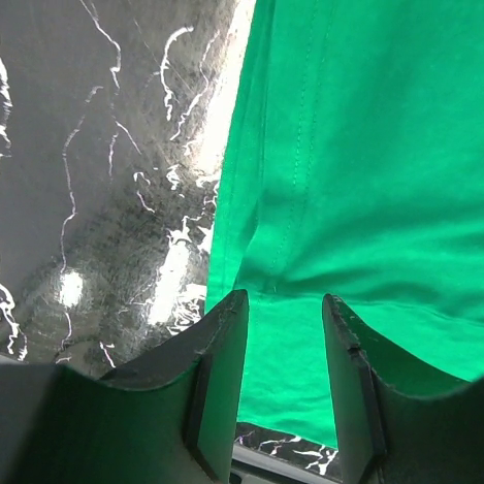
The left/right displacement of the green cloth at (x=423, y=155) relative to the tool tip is 2.2 inches right.
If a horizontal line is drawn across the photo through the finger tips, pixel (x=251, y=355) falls below it.
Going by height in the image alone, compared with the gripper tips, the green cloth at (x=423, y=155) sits higher.
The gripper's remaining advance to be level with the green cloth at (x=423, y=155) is 2.2 inches.
